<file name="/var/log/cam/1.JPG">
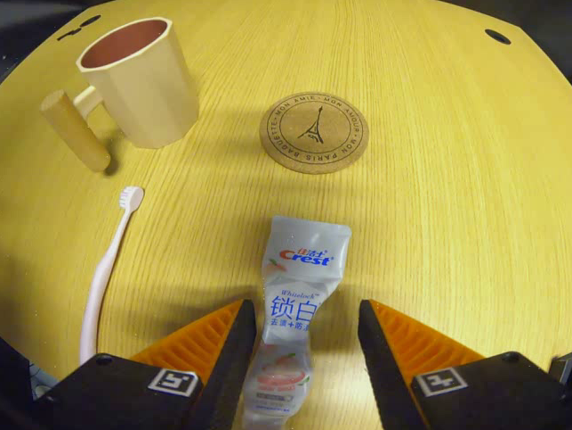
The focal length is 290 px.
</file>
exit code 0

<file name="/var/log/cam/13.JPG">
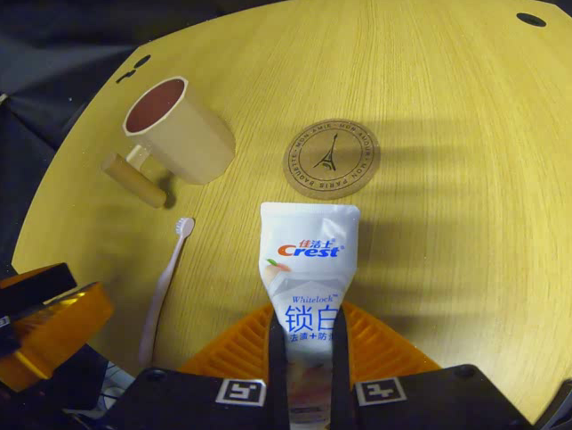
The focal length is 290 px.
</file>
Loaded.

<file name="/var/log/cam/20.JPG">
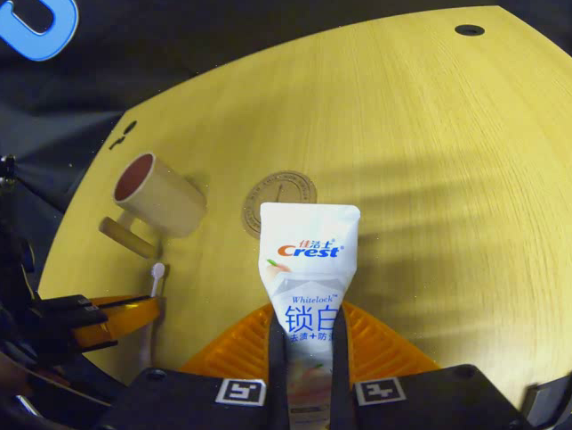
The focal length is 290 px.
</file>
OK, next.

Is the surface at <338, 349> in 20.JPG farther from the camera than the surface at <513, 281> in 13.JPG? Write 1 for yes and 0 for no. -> 0
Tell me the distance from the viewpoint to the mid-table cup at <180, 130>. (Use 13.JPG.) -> 0.234 m.
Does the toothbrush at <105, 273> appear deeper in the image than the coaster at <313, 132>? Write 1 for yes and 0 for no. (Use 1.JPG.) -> 0
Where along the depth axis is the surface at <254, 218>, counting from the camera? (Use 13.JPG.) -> 0.266 m.
